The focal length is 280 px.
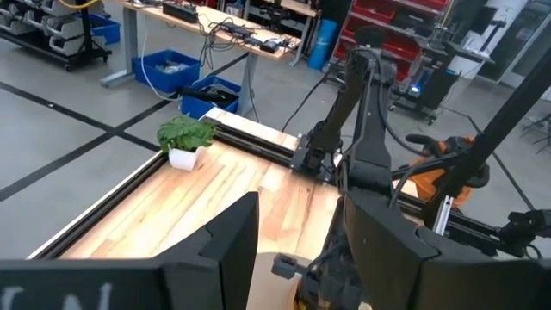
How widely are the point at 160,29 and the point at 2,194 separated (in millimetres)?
2909

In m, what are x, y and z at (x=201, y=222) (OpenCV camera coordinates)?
(-0.164, 0.140, 0.602)

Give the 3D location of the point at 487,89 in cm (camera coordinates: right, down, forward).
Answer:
(381.2, -124.3, 500.6)

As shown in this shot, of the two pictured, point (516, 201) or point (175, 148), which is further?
point (516, 201)

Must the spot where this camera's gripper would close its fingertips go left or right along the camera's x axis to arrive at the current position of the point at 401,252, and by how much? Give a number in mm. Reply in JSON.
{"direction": "right", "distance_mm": 19}

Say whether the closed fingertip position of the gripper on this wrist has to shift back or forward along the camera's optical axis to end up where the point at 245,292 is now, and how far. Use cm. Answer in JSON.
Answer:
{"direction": "back", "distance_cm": 2.6}

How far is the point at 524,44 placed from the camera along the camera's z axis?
13.157ft

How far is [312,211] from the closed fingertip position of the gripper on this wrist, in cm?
62.6

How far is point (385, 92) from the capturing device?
17.75 inches

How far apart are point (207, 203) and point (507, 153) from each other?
14.821ft

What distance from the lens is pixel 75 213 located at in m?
1.463

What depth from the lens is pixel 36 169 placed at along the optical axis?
162.2 cm

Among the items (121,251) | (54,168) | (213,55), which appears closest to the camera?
(121,251)

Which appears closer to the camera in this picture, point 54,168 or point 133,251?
point 133,251

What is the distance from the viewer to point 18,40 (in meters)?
2.457

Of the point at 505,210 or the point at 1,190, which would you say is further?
the point at 505,210

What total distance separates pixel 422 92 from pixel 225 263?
14.386 ft

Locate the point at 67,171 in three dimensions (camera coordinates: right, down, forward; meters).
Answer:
(-1.265, 0.085, 1.661)

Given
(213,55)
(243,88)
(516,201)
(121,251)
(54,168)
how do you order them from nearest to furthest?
(121,251) < (54,168) < (243,88) < (516,201) < (213,55)

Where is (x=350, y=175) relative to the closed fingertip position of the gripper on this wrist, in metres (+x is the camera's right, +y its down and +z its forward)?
(0.091, 0.005, 0.276)

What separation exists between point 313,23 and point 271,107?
6.592 feet

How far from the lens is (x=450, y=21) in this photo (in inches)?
140.97

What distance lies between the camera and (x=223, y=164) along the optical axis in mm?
771

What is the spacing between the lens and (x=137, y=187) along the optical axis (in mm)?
633

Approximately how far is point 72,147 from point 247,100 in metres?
1.388

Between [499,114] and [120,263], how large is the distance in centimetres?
77.9

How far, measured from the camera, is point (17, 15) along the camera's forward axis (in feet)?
7.715
